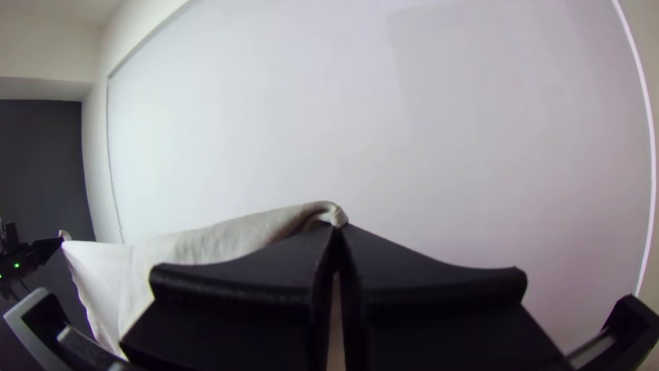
**From the camera, how far is the spot at x=547, y=169?**
Measured from the camera, the spot at x=547, y=169 is 0.354 metres away.

**What depth would a depth sensor at the camera report for the spot at x=221, y=23?**
The distance between the lens and the spot at x=221, y=23 is 0.539 metres.

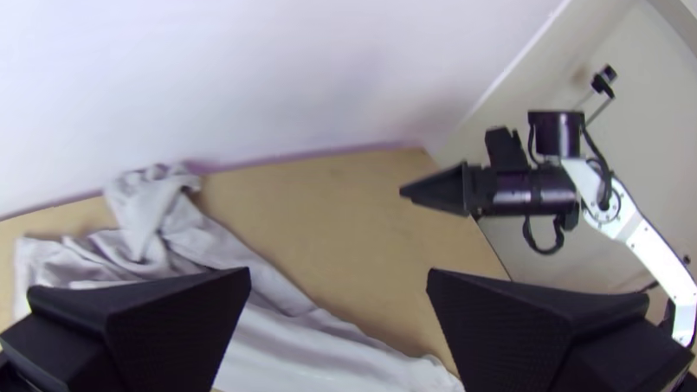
**From the camera, how far is the spot at x=371, y=298?**
Measured from the camera, the spot at x=371, y=298 is 0.453 metres away.

**What depth would a depth sensor at the camera report for the spot at x=177, y=257?**
The distance between the lens and the spot at x=177, y=257 is 0.342 metres.

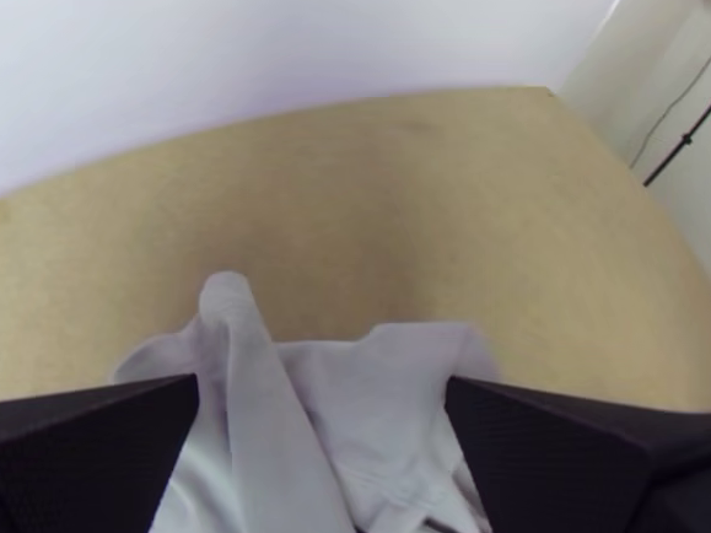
**From the camera, how far is the spot at x=563, y=308?**
Measured from the camera, the spot at x=563, y=308 is 0.266 metres away.

**What depth would a depth sensor at the camera report for the spot at x=489, y=330?**
The distance between the lens and the spot at x=489, y=330 is 0.234 metres.

